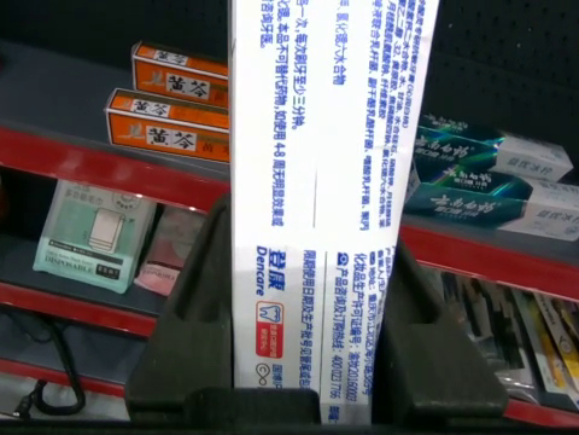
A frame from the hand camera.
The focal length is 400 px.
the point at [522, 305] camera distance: 35.5 inches.
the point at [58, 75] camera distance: 17.4 inches.
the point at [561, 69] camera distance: 24.1 inches.
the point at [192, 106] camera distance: 15.3 inches.
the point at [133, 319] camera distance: 28.3 inches.
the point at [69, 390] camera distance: 39.6 inches.
